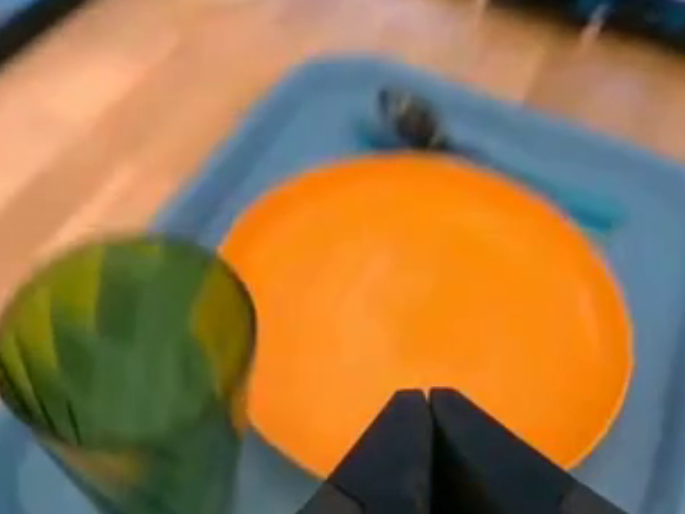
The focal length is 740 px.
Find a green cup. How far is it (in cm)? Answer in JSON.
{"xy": [126, 326], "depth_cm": 29.6}
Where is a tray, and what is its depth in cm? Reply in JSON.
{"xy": [638, 199], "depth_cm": 55.3}
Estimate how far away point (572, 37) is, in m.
0.68
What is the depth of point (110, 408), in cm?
30.0
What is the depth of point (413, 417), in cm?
9.5
